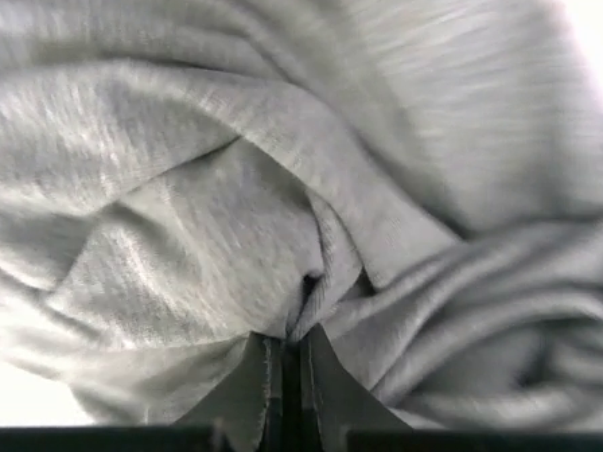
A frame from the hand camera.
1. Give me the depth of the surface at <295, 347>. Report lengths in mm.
Roughly 122 millimeters.
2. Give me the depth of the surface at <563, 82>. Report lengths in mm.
Roughly 183 millimeters.
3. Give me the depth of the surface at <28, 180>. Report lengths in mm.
Roughly 134 millimeters.
